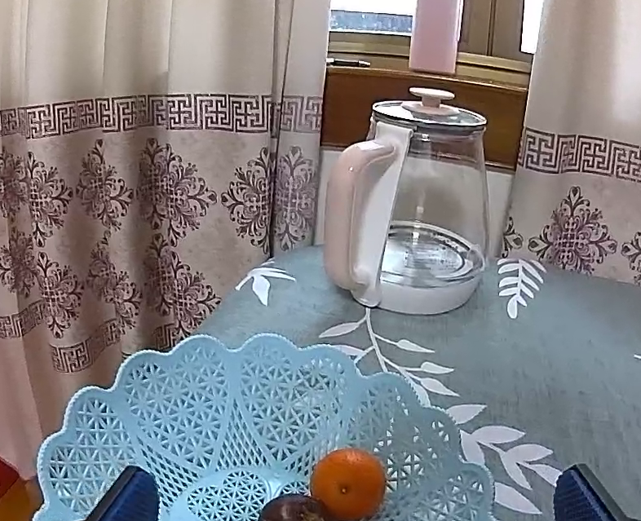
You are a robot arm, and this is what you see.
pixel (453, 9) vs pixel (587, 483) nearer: pixel (587, 483)
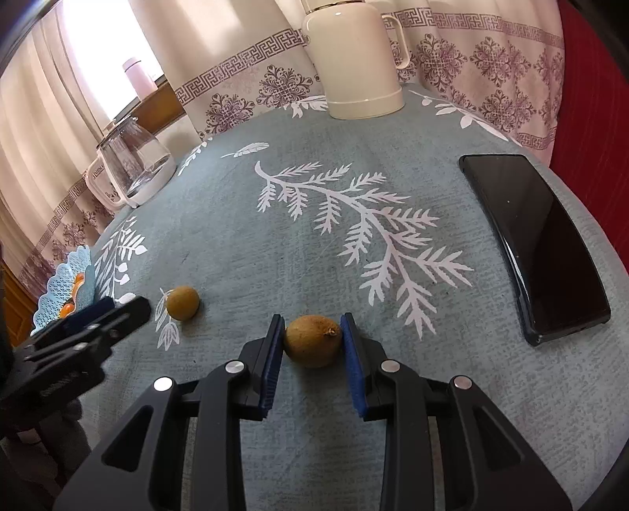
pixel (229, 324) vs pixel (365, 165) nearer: pixel (229, 324)
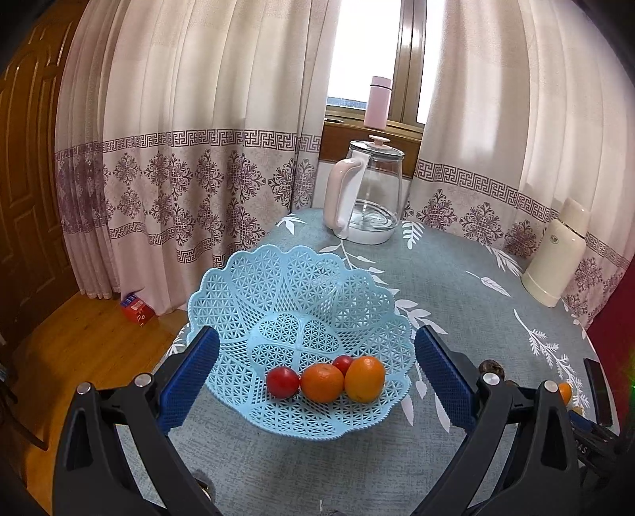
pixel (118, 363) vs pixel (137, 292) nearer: pixel (118, 363)
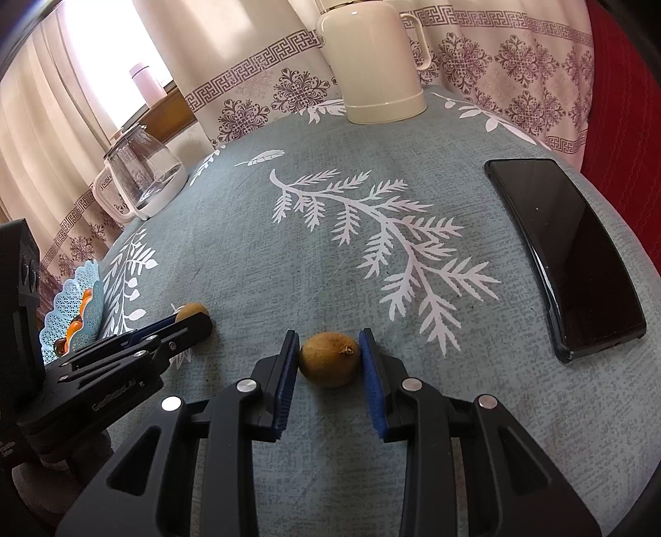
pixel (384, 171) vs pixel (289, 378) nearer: pixel (289, 378)
